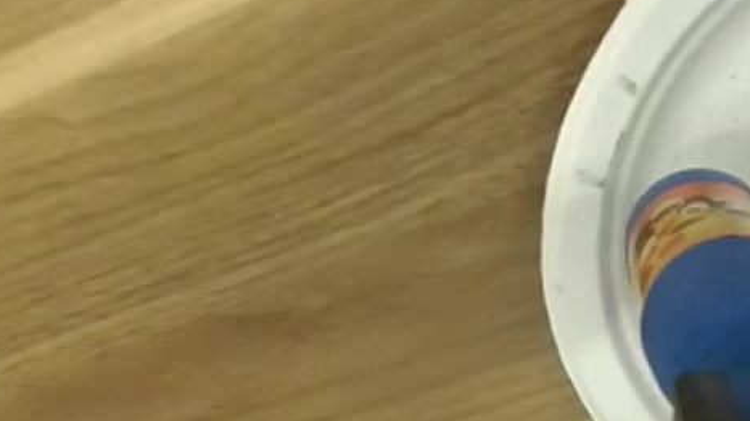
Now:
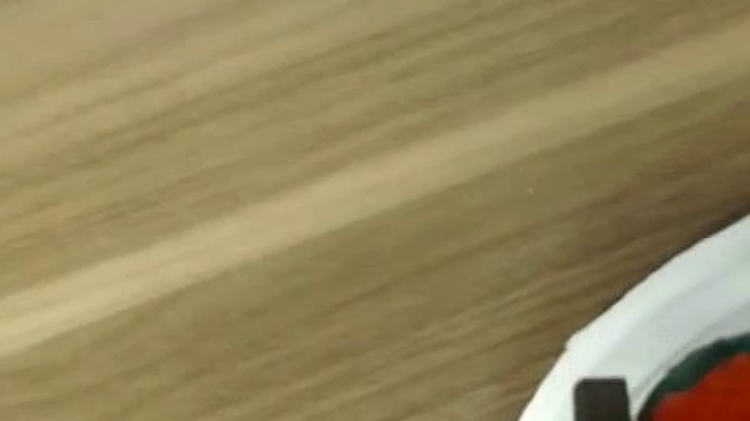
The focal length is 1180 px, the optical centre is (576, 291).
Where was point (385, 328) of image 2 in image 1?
[465, 15]
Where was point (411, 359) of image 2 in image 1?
[485, 45]
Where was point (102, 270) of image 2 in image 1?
out of view
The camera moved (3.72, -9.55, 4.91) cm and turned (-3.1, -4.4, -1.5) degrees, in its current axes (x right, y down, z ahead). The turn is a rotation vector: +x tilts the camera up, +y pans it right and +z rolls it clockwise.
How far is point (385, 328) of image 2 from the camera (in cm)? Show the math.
In image 1: (465, 15)
Lens distortion: small
Without the rotation = (465, 15) rotated by (3.1, 4.4, 1.5) degrees = (563, -54)
Parallax in y = -54 − 328 = -382 px
Pixels from centre = -54 − 291 = -345 px
Depth = (focal length × move down − pixels from centre × move ahead) ÷ parallax = (1180 × (-9.55) − (-345) × 4.91) ÷ (-382) = (-11269 − (-1693.95)) ÷ (-382) = -9575.05 ÷ (-382) = 25.1 cm
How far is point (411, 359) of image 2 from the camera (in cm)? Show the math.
In image 1: (485, 45)
Lens distortion: small
Without the rotation = (485, 45) rotated by (3.1, 4.4, 1.5) degrees = (583, -23)
Parallax in y = -23 − 359 = -382 px
Pixels from centre = -23 − 291 = -314 px
Depth = (focal length × move down − pixels from centre × move ahead) ÷ parallax = (1180 × (-9.55) − (-314) × 4.91) ÷ (-382) = (-11269 − (-1541.74)) ÷ (-382) = -9727.26 ÷ (-382) = 25.5 cm
